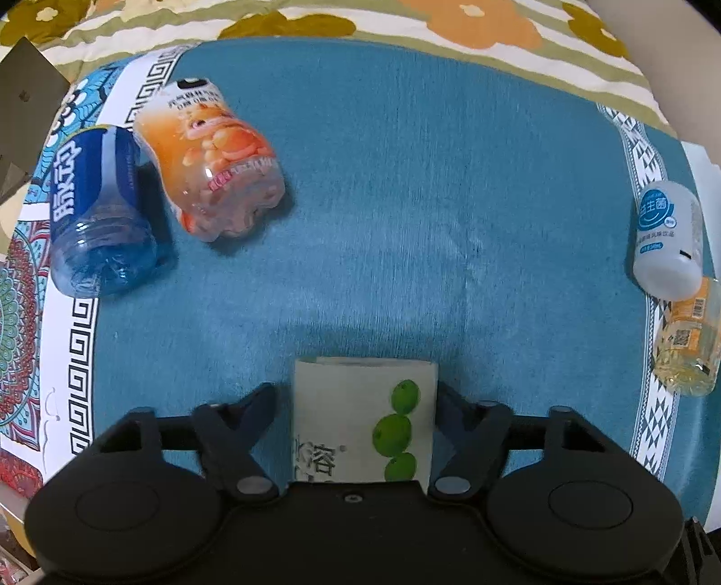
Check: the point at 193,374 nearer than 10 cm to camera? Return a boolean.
false
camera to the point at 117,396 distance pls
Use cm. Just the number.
16.9
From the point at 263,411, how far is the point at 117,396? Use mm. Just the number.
120
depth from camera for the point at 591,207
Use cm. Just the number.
19.3
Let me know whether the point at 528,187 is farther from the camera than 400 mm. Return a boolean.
false
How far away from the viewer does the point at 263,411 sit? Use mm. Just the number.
130
